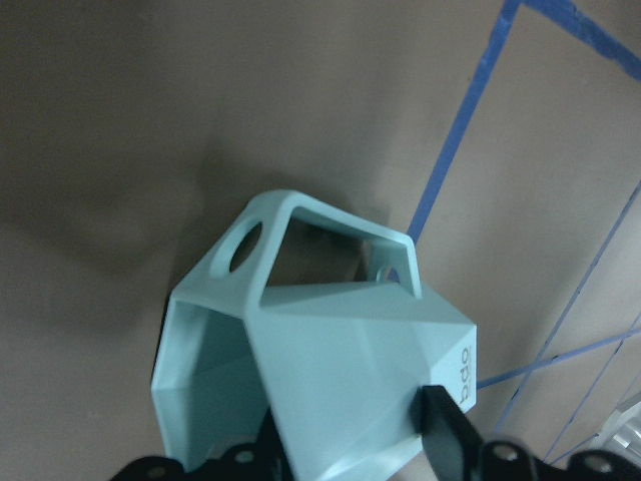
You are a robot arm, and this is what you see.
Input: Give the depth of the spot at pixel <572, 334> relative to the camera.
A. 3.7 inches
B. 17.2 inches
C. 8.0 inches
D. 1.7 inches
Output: B
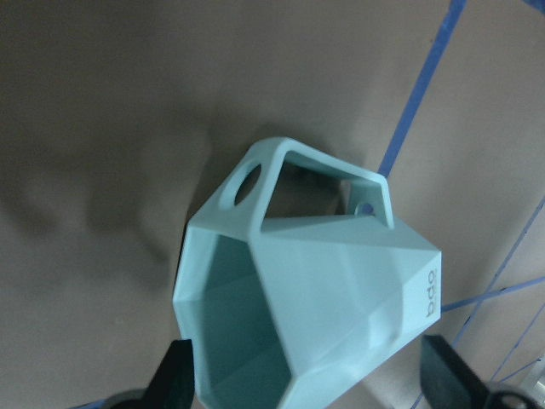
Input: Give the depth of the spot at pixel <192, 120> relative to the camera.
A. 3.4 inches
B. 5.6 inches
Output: B
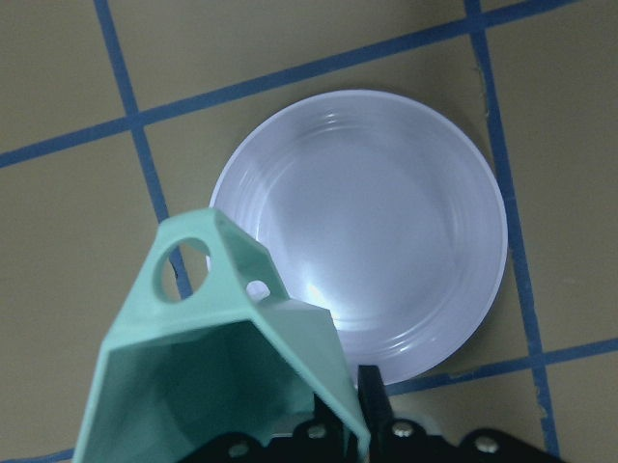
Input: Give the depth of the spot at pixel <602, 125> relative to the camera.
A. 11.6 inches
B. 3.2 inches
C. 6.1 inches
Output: A
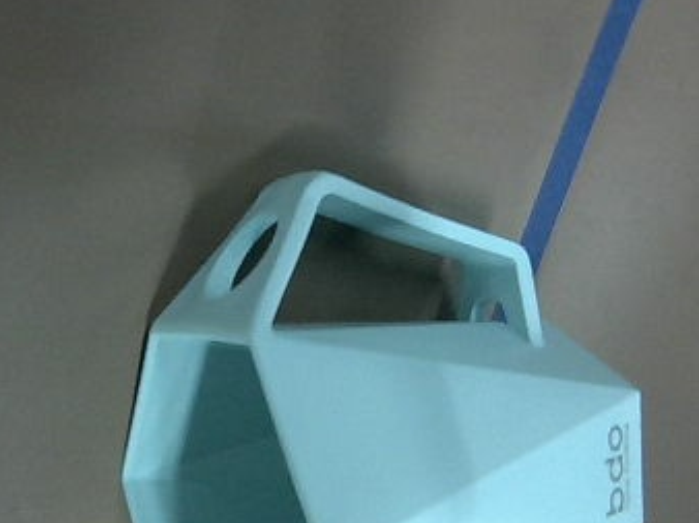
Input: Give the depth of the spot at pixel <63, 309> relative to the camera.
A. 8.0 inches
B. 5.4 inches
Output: A
